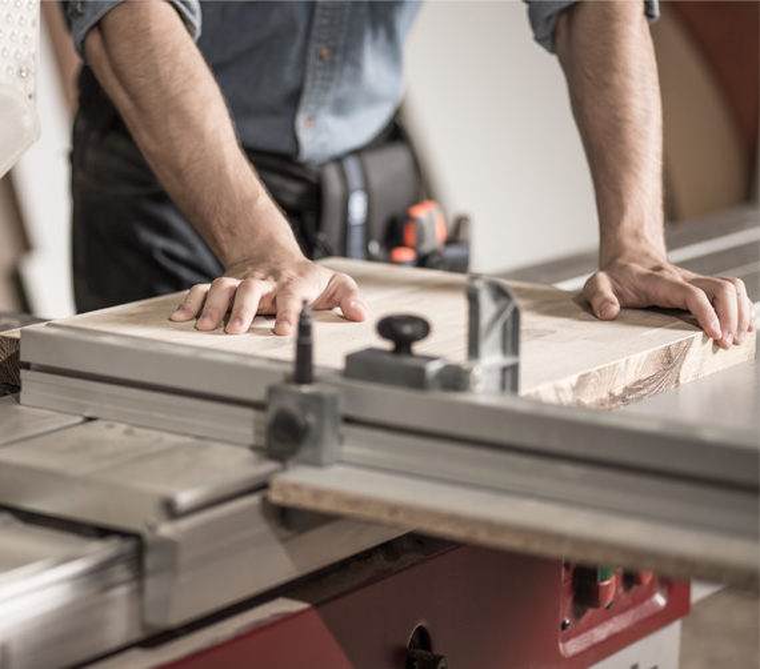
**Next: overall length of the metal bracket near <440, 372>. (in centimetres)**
14

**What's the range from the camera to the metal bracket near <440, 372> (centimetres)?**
140

